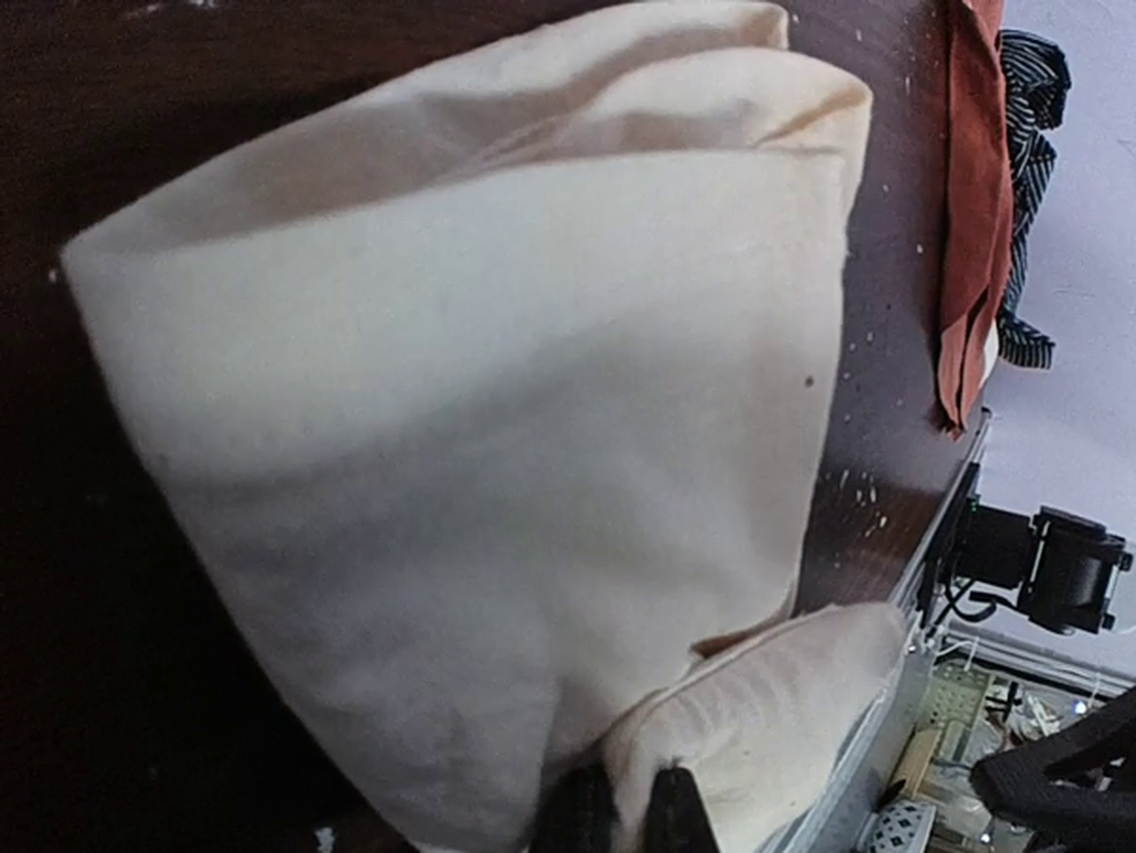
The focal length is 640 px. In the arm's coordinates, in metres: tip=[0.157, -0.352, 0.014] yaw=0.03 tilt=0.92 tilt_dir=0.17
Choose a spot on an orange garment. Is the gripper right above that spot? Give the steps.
Orange garment: at (978, 199)
Going straight down, the gripper lands at: (564, 759)
Gap right in the image ≈ 0.277 m
Gap up in the image ≈ 0.122 m
Image right, in the arm's axes = (cos(yaw), sin(yaw)) = (cos(0.03), sin(0.03)) = (1.000, 0.030)
Image up, in the arm's axes = (-sin(yaw), cos(yaw)) = (-0.030, 1.000)
Move = gap right × image right + gap up × image up = 0.277 × (1.000, 0.030) + 0.122 × (-0.030, 1.000) = (0.273, 0.130) m
New position = tip + move = (0.157, -0.352) + (0.273, 0.130) = (0.430, -0.222) m
Distance to move = √(0.273² + 0.130²) = 0.302 m
Lined up (within 0.02 m)? 0.302 ≥ 0.02, so no
